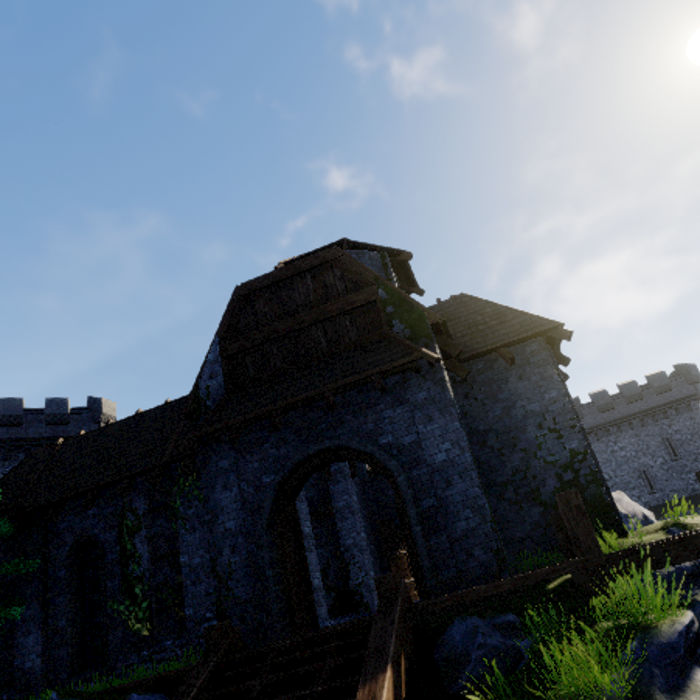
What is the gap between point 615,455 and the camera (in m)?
40.2

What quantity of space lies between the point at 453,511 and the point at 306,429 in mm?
4002

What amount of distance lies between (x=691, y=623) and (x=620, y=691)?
58.3 inches

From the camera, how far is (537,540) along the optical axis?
11667 mm

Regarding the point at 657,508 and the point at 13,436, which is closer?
the point at 13,436

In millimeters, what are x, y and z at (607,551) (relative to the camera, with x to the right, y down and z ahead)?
(5520, 4323, 9705)

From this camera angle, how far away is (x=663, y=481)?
3808 centimetres

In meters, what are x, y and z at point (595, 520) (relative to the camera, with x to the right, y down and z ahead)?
(6.11, 4.25, 11.40)

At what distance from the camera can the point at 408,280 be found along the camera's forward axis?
20313 millimetres

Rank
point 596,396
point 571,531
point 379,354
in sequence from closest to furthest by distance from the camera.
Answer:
point 571,531
point 379,354
point 596,396

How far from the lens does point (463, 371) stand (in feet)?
43.7

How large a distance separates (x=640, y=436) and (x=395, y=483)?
126ft

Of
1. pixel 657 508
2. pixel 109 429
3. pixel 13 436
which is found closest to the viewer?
pixel 109 429

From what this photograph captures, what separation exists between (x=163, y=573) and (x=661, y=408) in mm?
41194

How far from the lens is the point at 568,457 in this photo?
40.1ft

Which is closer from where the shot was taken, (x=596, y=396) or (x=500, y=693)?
(x=500, y=693)

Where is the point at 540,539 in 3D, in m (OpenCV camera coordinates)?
(4.83, 4.79, 11.66)

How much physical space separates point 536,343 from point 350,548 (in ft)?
34.4

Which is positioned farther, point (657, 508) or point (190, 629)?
point (657, 508)

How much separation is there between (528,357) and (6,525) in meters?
16.1

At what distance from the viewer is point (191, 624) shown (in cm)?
1373

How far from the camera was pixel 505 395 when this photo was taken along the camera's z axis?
1348 centimetres

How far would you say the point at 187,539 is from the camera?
48.8ft
